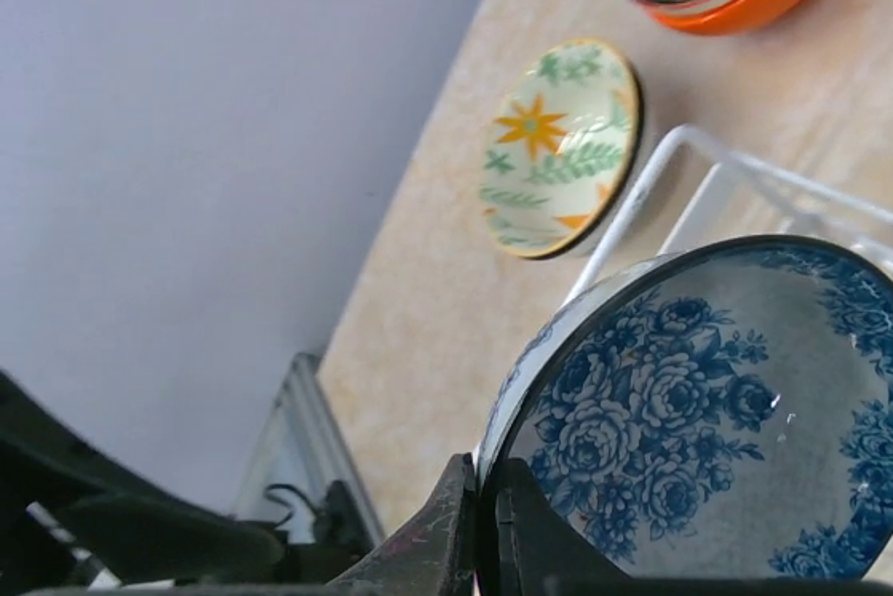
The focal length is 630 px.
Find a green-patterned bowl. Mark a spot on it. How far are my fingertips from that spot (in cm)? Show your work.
Where the fingertips would meet: pixel (495, 466), depth ≈ 14.9 cm
Green-patterned bowl: pixel (559, 144), depth ≈ 39.4 cm
Forward = object depth - fingertip depth = 39.4 - 14.9 = 24.5 cm
Right of the fingertips ≈ 3.5 cm
Down from the fingertips ≈ -16.9 cm
Distance = √(forward² + right² + down²) = √(24.5² + 3.5² + (-16.9)²) = 30.0 cm
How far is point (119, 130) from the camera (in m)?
0.546
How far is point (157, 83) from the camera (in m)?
0.540
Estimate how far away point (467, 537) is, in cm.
9.5
